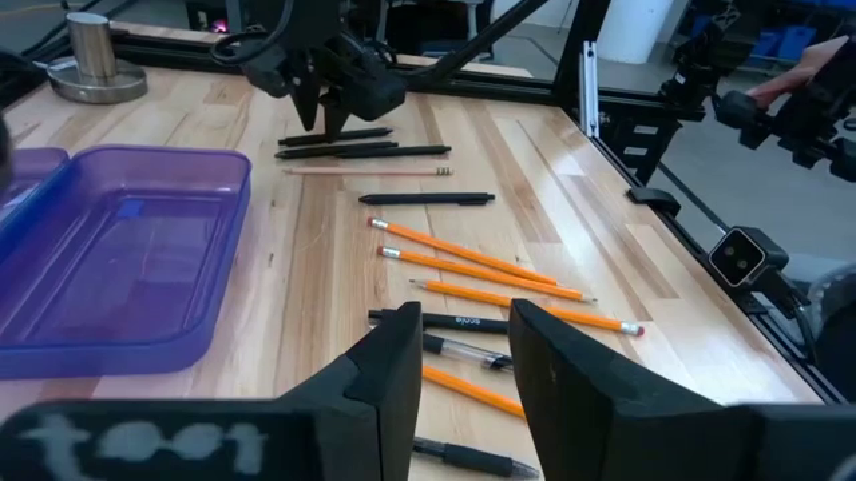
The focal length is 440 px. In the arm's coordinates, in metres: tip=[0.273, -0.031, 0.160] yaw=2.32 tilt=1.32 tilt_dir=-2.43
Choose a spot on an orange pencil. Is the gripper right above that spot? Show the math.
Orange pencil: pixel (376, 222)
Going straight down, the gripper lands: below the picture
Error right in the picture: about -0.042 m
Error up in the picture: about 0.260 m
Picture right, in the arm's axes = (cos(yaw), sin(yaw)) = (cos(2.32), sin(2.32)) = (-0.681, 0.732)
Picture up, in the arm's axes = (-sin(yaw), cos(yaw)) = (-0.732, -0.681)
Move = error right * picture right + error up * picture up = -0.042 * (-0.681, 0.732) + 0.260 * (-0.732, -0.681) = (-0.162, -0.208) m
Target = tip + move = (0.273, -0.031) + (-0.162, -0.208) = (0.111, -0.239) m
Distance to move = sqrt((-0.162)^2 + (-0.208)^2) = 0.264 m
Lined up (within 0.02 m)? 0.264 >= 0.02, so no
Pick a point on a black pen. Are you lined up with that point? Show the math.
Black pen: pixel (444, 198)
Going straight down, the gripper lands: below the picture
Error right in the picture: about 0.021 m
Error up in the picture: about 0.315 m
Picture right, in the arm's axes = (cos(yaw), sin(yaw)) = (cos(2.32), sin(2.32)) = (-0.681, 0.732)
Picture up, in the arm's axes = (-sin(yaw), cos(yaw)) = (-0.732, -0.681)
Move = error right * picture right + error up * picture up = 0.021 * (-0.681, 0.732) + 0.315 * (-0.732, -0.681) = (-0.245, -0.199) m
Target = tip + move = (0.273, -0.031) + (-0.245, -0.199) = (0.028, -0.230) m
Distance to move = sqrt((-0.245)^2 + (-0.199)^2) = 0.316 m
Lined up (within 0.02 m)? 0.316 >= 0.02, so no
